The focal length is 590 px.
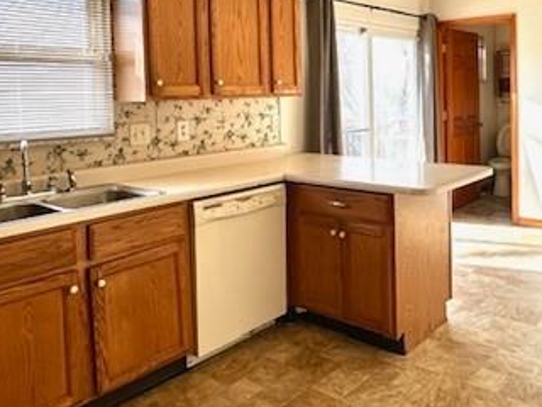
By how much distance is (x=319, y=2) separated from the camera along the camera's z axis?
427cm

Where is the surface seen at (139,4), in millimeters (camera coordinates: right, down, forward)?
(-643, -979, 2851)

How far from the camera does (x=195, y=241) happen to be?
9.10ft

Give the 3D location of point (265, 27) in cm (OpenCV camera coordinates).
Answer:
(-3, -106, 350)

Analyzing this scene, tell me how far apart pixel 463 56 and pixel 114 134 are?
459 centimetres

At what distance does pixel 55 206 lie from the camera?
262 cm

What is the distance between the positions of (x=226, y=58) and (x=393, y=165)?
1145mm

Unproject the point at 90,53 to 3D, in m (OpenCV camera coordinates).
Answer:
(-0.93, -0.77, 3.00)

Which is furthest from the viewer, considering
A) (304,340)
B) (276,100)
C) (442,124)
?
(442,124)

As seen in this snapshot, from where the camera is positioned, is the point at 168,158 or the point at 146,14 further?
the point at 168,158

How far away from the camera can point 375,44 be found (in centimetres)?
528

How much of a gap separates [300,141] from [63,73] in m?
2.00

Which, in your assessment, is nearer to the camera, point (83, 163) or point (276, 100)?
point (83, 163)

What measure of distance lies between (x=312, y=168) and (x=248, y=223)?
1.87ft

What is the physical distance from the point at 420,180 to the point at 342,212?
0.44 metres

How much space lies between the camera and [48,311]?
2255mm

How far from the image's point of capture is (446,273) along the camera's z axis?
3.35 m

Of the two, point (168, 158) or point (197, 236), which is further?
point (168, 158)

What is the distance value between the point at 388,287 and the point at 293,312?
29.9 inches

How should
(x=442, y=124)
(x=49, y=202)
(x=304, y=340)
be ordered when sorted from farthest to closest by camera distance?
1. (x=442, y=124)
2. (x=304, y=340)
3. (x=49, y=202)

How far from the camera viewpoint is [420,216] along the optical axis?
303 cm

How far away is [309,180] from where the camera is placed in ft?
10.0

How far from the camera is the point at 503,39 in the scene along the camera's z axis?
284 inches
